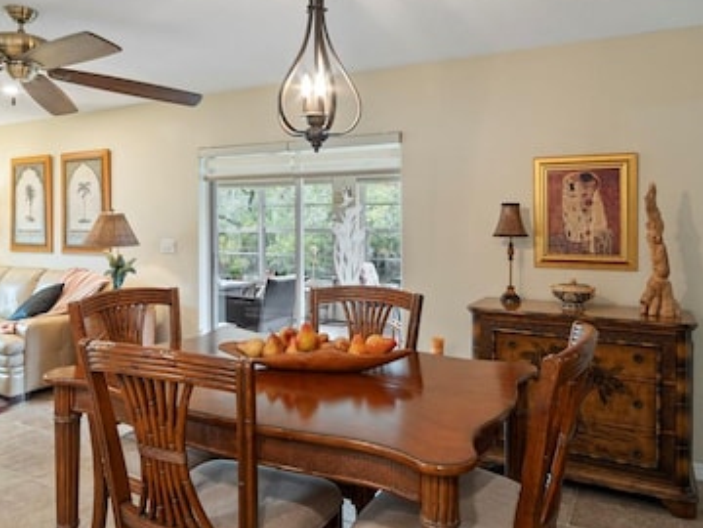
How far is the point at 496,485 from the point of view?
1.79m

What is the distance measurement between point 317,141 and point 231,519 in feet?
4.22

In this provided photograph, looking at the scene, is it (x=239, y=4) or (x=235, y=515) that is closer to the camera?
(x=235, y=515)

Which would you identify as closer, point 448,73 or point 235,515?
point 235,515

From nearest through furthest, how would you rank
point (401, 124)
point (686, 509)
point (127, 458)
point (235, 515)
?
point (235, 515) → point (127, 458) → point (686, 509) → point (401, 124)

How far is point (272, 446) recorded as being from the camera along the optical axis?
1531 mm

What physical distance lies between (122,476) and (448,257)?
2.67 m

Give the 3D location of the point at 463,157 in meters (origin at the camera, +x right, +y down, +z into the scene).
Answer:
(0.74, -0.70, 3.79)

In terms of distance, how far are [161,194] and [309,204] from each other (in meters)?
1.47

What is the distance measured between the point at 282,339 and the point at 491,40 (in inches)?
92.0

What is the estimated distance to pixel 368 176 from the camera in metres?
4.31

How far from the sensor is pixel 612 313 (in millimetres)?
3109

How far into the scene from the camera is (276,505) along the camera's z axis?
169 centimetres

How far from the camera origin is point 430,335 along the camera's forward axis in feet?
13.1

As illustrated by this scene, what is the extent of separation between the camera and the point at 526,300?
11.8 ft

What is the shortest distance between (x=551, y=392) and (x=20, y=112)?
19.2ft

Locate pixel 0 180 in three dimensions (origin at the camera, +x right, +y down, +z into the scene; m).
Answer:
(-3.87, -0.92, 6.28)

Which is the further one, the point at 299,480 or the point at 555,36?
the point at 555,36

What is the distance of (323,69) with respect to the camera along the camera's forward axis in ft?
6.61

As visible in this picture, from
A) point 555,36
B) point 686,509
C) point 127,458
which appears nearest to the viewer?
point 127,458

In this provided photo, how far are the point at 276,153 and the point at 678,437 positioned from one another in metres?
3.32

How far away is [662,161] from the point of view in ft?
10.7

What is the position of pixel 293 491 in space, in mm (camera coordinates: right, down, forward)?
(-177, 691, 1768)
